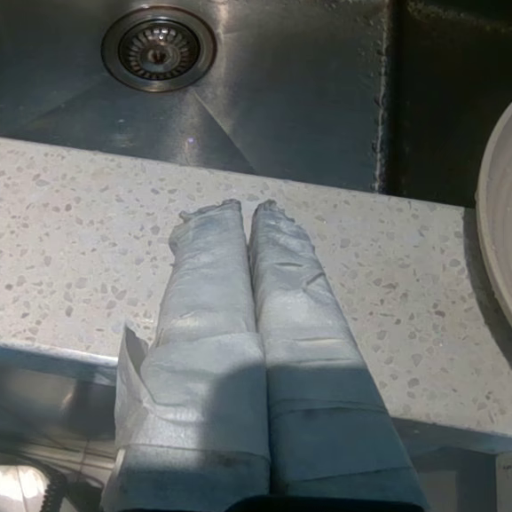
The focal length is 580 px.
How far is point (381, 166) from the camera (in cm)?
53.0
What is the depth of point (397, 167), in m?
0.512
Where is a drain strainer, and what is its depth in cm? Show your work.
Position in the image: (160, 43)
Edges: (102, 49), (214, 49)
Size in the image = 214 - 102 = 112 px
True size ≈ 11.7 cm
Distance = focal length × true size / size in the image = 580 × 11.7 / 112 = 60.6 cm
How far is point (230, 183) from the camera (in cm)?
26.7
